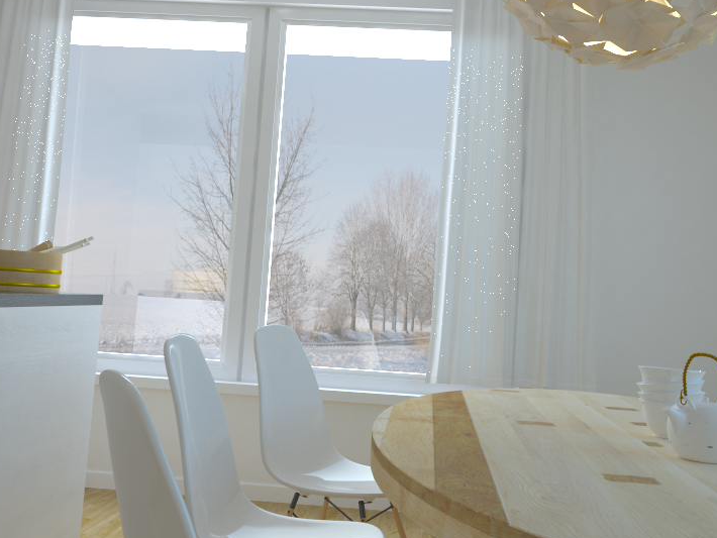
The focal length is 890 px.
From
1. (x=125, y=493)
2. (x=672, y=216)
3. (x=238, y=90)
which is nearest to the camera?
(x=125, y=493)

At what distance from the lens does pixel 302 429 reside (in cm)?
286

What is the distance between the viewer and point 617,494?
1437 millimetres

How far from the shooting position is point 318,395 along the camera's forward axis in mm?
2951

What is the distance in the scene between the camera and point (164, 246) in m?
4.58

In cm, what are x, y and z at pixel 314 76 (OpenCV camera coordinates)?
(-23, -99, 454)

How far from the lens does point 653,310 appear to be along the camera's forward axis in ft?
14.1

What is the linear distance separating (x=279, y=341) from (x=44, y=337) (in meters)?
0.78

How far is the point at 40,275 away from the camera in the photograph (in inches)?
123

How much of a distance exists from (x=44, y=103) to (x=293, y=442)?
2618 millimetres

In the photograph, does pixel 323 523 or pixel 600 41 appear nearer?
pixel 600 41

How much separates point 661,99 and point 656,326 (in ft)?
3.63

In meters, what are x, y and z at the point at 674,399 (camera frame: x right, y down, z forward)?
(0.72, 0.29, 2.05)

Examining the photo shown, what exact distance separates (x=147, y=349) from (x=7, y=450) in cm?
181

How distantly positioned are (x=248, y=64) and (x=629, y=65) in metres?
2.79

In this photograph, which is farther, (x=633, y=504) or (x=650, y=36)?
(x=650, y=36)

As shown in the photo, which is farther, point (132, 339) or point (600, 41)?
point (132, 339)

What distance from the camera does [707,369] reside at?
426 cm

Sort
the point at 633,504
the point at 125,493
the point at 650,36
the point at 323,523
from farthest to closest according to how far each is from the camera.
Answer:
the point at 323,523 → the point at 650,36 → the point at 633,504 → the point at 125,493

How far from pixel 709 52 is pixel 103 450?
355cm

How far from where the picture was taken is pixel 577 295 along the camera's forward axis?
4252 millimetres

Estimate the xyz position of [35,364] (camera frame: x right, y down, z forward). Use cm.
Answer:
(-103, 30, 290)

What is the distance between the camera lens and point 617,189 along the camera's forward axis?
431 centimetres
